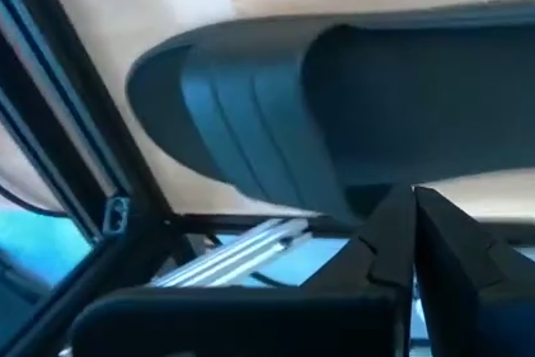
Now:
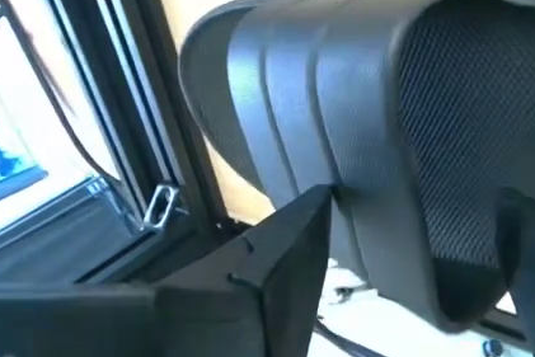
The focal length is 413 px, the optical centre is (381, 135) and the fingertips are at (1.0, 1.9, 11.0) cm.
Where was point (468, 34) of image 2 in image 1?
[343, 51]
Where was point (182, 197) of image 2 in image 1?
[134, 204]
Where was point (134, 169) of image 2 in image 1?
[74, 192]
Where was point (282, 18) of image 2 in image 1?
[220, 56]
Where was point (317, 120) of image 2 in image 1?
[261, 120]
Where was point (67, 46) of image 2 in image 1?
out of view
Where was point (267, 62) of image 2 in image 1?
[217, 85]
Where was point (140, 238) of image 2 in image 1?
[103, 245]
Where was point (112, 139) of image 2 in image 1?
[50, 171]
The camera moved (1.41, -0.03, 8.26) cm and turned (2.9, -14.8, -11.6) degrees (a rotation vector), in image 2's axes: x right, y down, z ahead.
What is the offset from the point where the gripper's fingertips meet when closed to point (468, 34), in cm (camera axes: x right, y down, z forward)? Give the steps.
In image 1: (343, 51)
Lens distortion: small
Corrected for the turn = (343, 51) rotated by (-2.9, 14.8, 11.6) degrees = (465, 76)
Disparity in y = 76 - 34 = 42 px
Pixels from centre = 76 - 135 = -59 px
Depth = (focal length * move down - pixels from centre * move ahead) / disparity = (413 * (-0.03) - (-59) * 8.26) / 42 = (-12.39 - (-487.34)) / 42 = 474.95 / 42 = 11.3 cm
Right of the camera = (x - centre x) * depth / focal length = (468 - 381) * 11.3 / 413 = 2.4 cm
Down from the camera = (y - centre y) * depth / focal length = (34 - 135) * 11.3 / 413 = -2.8 cm
From the fingertips = (right, down, depth) - fingertips = (2.4, -2.8, 11.3) - (1.0, 1.9, 11.0) = (1.4, -4.7, 0.3) cm
If I closed now, would that point be between the fingertips? no
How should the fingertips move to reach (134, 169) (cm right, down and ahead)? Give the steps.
In image 1: (74, 192)
Lens distortion: small
Corrected for the turn = (74, 192) rotated by (-2.9, 14.8, 11.6) degrees = (208, 159)
Disparity in x = 208 - 134 = 74 px
Pixels from centre = 208 - 381 = -173 px
Depth = (focal length * move right - pixels from centre * move ahead) / disparity = (413 * 1.41 - (-173) * 8.26) / 74 = (582.33 - (-1428.98)) / 74 = 2011.31 / 74 = 27.2 cm
Right of the camera ~ -16.5 cm
Down from the camera ~ 2.3 cm
From the fingertips = (right, down, depth) - fingertips = (-16.5, 2.3, 27.2) - (1.0, 1.9, 11.0) = (-17.5, 0.4, 16.2) cm
If I closed now, would that point be between the fingertips? no
